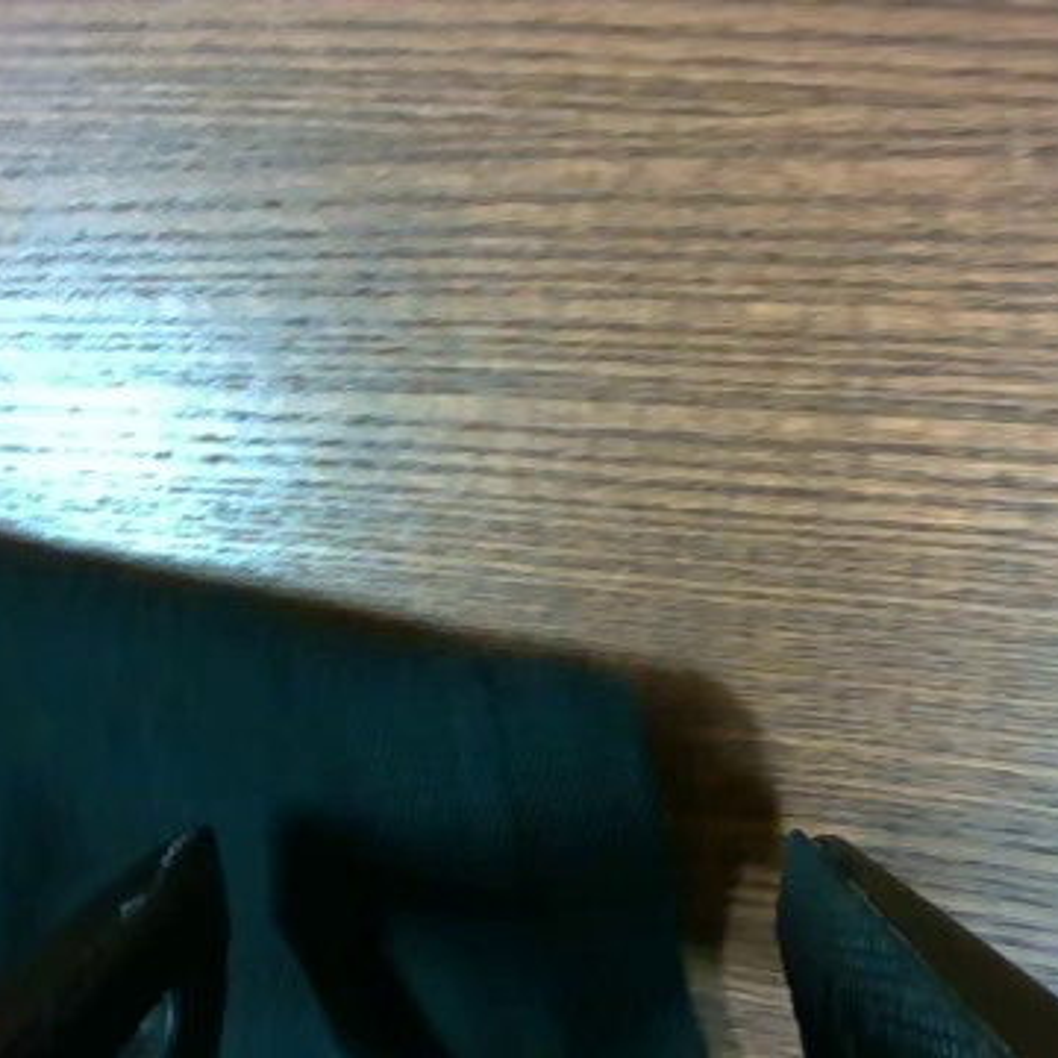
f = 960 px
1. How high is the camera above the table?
approximately 10.7 cm
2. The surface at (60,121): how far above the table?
approximately 0.0 cm
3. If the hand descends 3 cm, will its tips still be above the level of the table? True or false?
false
